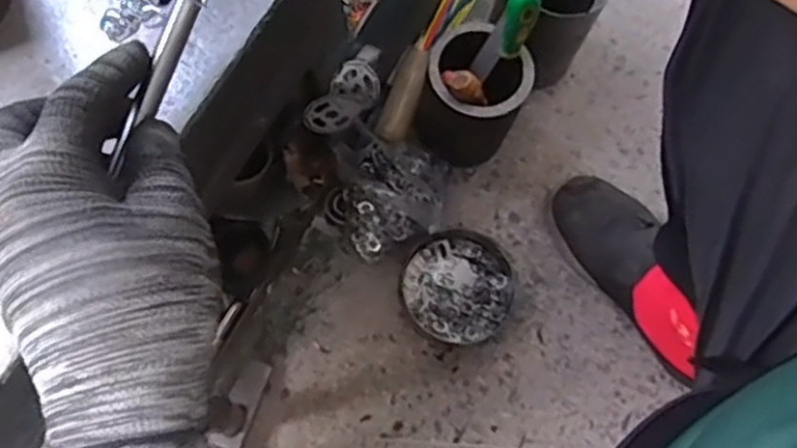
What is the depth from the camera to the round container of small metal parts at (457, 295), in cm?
82.9
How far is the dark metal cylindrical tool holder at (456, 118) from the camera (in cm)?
84.6
